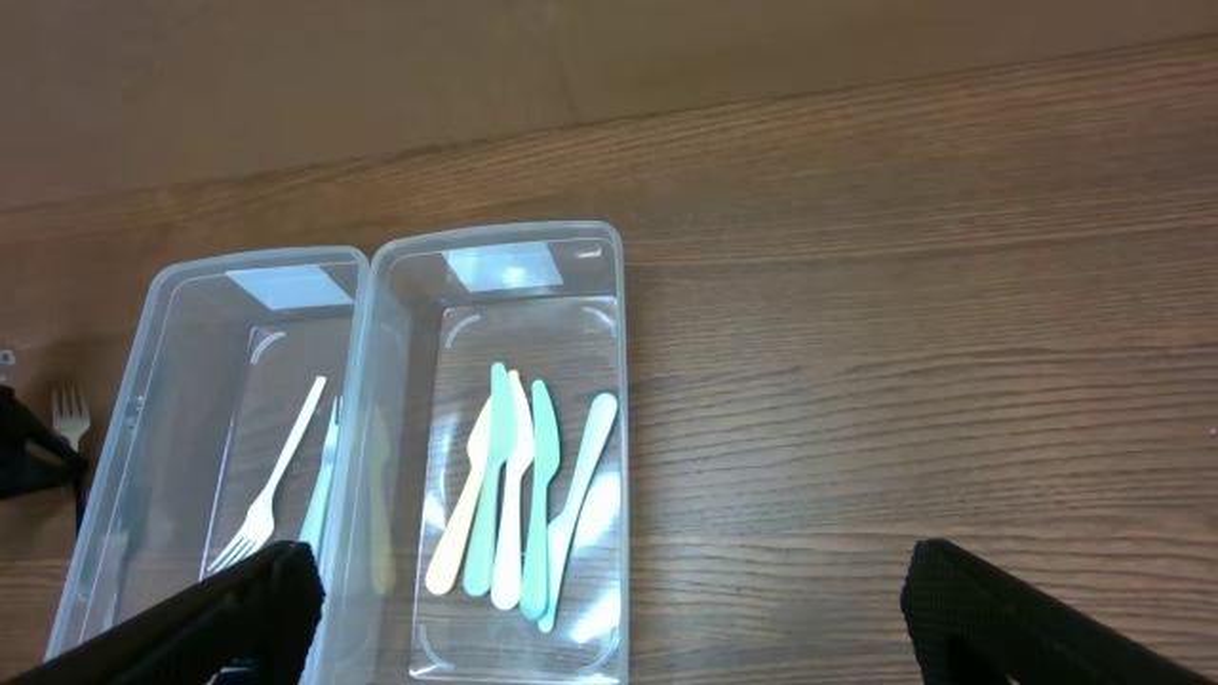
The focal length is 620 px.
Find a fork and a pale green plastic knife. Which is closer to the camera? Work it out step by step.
Fork: at (69, 408), depth ≈ 57.0 cm
Pale green plastic knife: at (480, 558), depth ≈ 45.1 cm
Comparison: 45.1 < 57.0
Answer: pale green plastic knife
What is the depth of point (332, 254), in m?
0.461
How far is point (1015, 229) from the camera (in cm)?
48.3
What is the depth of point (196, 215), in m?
0.635
